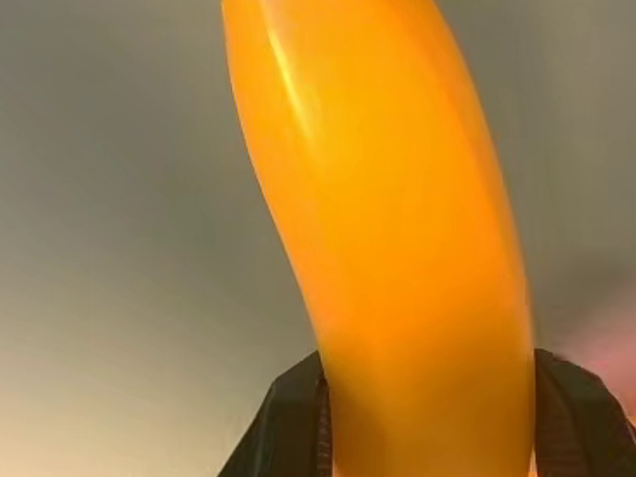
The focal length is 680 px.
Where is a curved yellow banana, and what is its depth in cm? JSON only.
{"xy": [361, 115], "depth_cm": 9.0}
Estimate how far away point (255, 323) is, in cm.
15.9
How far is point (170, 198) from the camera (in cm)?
14.4
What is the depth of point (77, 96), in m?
0.132
